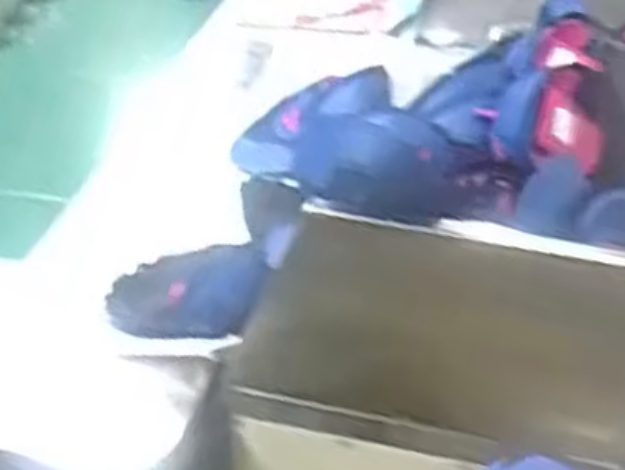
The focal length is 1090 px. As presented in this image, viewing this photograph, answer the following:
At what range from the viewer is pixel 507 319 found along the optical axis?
3.074 ft

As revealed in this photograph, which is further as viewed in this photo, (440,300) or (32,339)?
(32,339)

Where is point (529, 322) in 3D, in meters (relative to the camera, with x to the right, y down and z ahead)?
(0.185, 0.074, 0.932)

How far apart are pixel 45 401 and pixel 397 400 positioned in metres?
0.44

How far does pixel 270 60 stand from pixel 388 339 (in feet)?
2.22

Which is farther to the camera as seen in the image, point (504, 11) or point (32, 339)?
point (504, 11)

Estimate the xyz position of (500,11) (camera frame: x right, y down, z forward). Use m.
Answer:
(0.254, -0.302, 1.458)

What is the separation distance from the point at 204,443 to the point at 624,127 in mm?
549

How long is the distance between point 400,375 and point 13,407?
48.0 cm

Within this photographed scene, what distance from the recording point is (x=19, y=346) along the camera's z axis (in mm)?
1218

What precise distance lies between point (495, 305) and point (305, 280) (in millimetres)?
165

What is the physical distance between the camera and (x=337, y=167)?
0.89m

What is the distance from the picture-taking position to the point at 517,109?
1.07 metres

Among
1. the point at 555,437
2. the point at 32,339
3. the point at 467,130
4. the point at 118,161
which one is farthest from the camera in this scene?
the point at 118,161

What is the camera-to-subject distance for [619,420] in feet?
3.00

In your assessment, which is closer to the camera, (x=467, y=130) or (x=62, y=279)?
(x=467, y=130)

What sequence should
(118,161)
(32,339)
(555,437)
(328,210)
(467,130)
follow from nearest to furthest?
(328,210) → (555,437) → (467,130) → (32,339) → (118,161)

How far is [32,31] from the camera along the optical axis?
1675mm

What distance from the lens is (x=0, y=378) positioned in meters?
1.22

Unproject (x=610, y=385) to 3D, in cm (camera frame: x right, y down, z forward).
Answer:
(24.9, 12.5, 91.3)

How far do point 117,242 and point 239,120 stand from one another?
0.29m

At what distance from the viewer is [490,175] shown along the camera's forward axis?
1.06 m

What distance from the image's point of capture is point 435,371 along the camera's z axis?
0.96 m
